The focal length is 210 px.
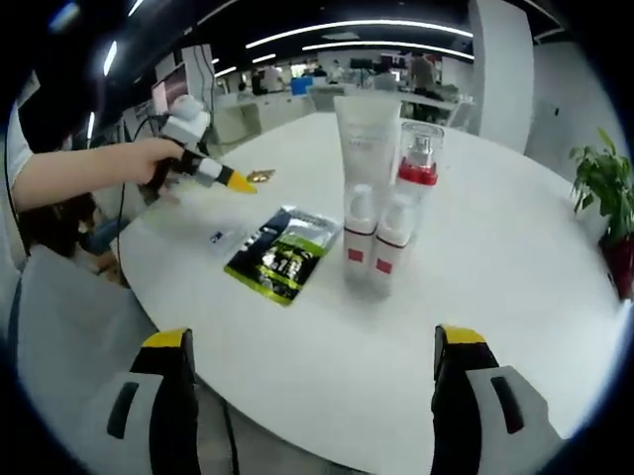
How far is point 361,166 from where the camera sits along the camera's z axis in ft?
0.619

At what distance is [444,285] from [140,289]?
1.490 ft

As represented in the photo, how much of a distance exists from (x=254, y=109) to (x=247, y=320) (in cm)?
355.2

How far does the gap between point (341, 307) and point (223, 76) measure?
566.6 centimetres

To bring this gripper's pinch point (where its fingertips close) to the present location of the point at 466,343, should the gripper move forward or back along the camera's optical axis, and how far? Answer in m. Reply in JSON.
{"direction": "back", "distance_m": 0.057}

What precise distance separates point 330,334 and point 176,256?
28.3 centimetres

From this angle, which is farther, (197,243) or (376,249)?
(197,243)

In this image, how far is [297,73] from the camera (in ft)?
13.660

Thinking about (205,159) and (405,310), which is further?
(205,159)

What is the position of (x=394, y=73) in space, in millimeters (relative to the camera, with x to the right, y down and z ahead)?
(1831, -3735, 3411)

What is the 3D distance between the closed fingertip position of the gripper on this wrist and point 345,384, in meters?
0.085

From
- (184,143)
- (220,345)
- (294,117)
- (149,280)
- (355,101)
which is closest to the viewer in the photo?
(355,101)

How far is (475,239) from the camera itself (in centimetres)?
26.0

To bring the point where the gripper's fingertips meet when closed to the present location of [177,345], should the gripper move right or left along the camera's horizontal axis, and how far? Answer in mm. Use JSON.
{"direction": "left", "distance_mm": 76}

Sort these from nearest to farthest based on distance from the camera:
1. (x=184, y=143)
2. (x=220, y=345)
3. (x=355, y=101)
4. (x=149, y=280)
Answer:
(x=355, y=101) < (x=220, y=345) < (x=184, y=143) < (x=149, y=280)

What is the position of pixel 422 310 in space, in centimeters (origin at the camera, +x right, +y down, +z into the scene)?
(11.9, 7.9, 19.9)

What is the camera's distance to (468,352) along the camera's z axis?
6.4cm

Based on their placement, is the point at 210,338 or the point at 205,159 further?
the point at 205,159

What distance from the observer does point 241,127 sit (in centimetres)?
311.5

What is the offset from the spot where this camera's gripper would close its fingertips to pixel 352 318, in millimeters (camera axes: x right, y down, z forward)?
(29, 29, 79)

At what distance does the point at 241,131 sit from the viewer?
10.356ft

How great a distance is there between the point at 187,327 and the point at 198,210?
0.278 metres

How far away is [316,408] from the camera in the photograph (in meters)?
0.141

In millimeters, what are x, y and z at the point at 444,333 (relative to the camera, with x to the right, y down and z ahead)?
(67, 49, 85)

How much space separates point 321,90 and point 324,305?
2079 millimetres

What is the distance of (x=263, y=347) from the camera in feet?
0.624

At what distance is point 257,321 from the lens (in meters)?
0.214
